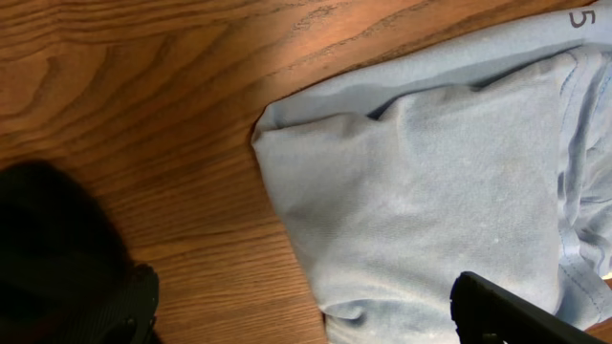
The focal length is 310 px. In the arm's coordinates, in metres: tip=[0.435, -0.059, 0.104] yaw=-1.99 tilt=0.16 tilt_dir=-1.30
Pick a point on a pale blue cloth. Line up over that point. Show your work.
Pale blue cloth: at (434, 158)
Where the gripper would land: (286, 171)
Error right in the image ≈ 0.085 m
Error up in the image ≈ 0.011 m
Image right, in the arm's axes = (cos(yaw), sin(yaw)) = (cos(-1.99), sin(-1.99)) = (-0.407, -0.913)
Image up, in the arm's axes = (-sin(yaw), cos(yaw)) = (0.913, -0.407)
Move = error right · image right + error up · image up = 0.085 · (-0.407, -0.913) + 0.011 · (0.913, -0.407) = (-0.025, -0.082) m
Goal = tip + move = (0.435, -0.059) + (-0.025, -0.082) = (0.410, -0.141) m
Distance to move = √((-0.025)² + (-0.082)²) = 0.086 m
Lined up already (within 0.02 m)? 0.086 ≥ 0.02, so no
